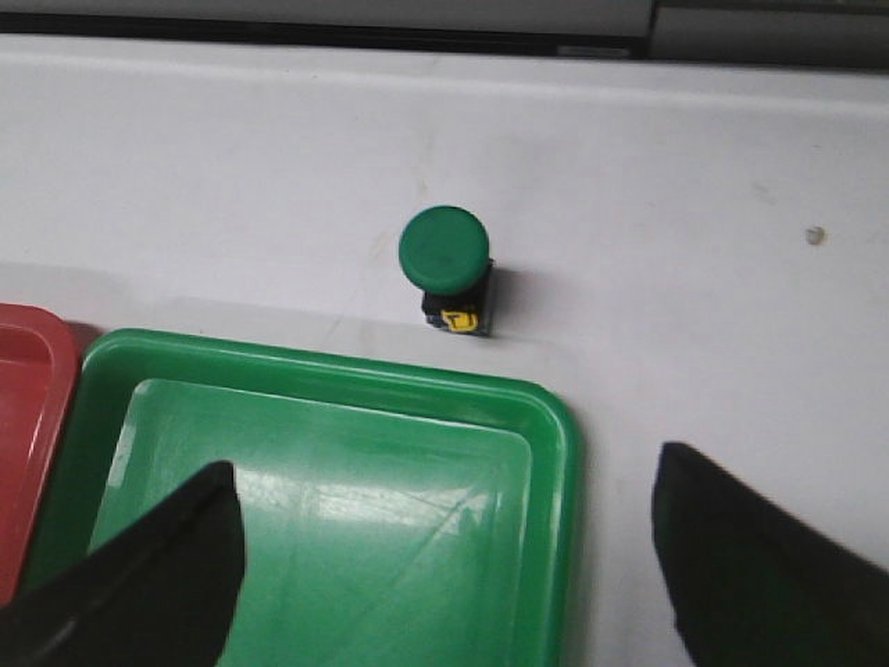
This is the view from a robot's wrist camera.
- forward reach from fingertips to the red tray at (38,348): 0.23 metres
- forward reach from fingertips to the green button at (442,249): 0.17 metres
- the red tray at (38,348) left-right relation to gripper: left
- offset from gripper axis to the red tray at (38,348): left: 0.21 metres; down: 0.07 metres
